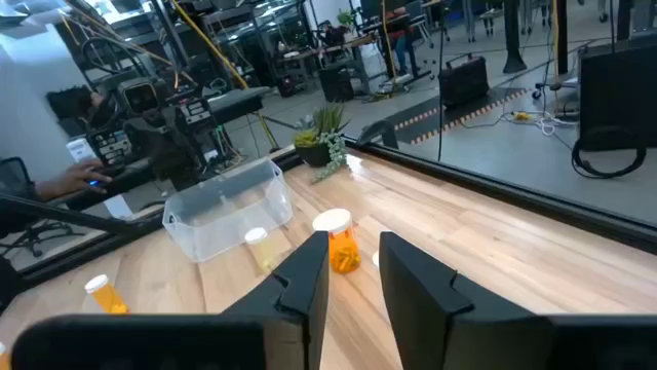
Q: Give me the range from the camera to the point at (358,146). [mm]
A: About 763 mm.
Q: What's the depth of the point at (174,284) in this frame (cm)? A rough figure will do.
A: Roughly 50 cm from the viewpoint.
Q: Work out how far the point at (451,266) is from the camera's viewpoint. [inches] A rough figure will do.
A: Looks like 14 in.
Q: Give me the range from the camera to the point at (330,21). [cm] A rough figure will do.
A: It's 427 cm away.
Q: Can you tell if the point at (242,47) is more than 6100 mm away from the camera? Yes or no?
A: No.
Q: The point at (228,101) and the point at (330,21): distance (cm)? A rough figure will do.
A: Roughly 354 cm.
